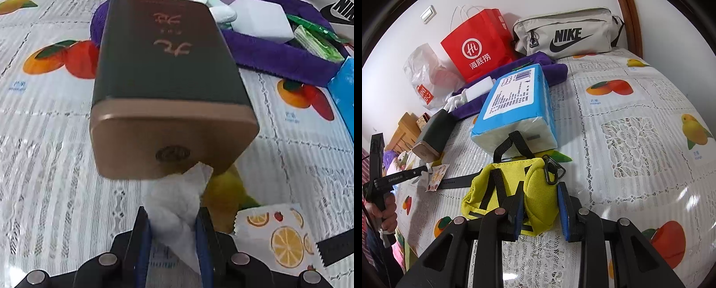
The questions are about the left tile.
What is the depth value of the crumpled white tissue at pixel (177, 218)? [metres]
0.108m.
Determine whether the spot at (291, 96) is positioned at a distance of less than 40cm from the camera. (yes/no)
Yes.
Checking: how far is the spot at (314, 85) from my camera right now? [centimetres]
24.7cm.
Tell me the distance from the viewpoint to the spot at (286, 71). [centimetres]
22.5cm.
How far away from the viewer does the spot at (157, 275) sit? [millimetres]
115mm.
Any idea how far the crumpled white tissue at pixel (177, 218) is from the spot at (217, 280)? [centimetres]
4.2cm.
